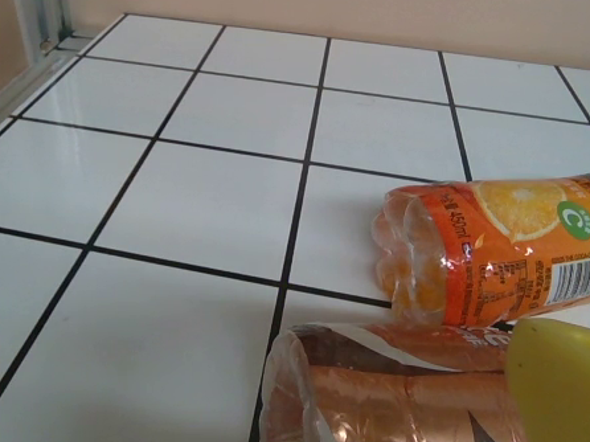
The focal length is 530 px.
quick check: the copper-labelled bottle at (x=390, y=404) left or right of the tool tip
right
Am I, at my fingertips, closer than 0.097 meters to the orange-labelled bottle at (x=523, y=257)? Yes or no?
no
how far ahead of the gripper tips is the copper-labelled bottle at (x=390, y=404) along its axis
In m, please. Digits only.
0.024
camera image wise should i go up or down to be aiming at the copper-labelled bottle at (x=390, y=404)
down
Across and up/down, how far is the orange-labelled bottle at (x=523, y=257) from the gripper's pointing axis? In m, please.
0.104 to the right, then 0.050 down
